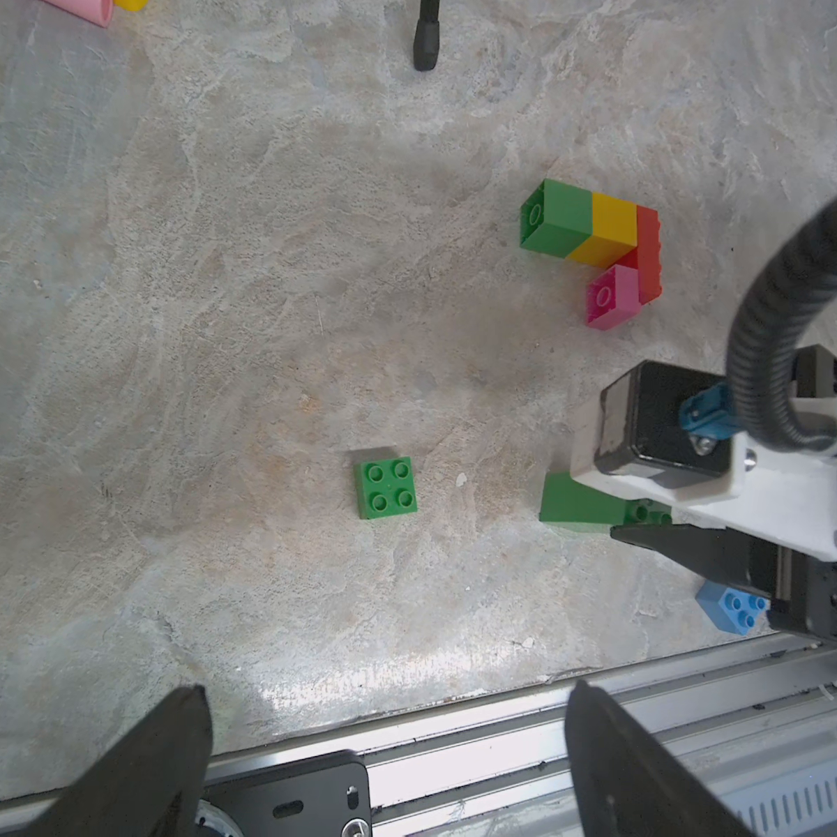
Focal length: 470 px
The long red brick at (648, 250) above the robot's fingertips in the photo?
yes
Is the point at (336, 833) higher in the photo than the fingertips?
no
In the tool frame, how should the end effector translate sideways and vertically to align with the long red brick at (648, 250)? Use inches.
7.4 inches right / 2.0 inches up
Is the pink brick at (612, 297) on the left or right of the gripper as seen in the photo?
right
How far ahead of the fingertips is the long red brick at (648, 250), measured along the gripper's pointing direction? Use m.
0.296 metres
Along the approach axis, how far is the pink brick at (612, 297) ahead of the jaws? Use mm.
275 millimetres
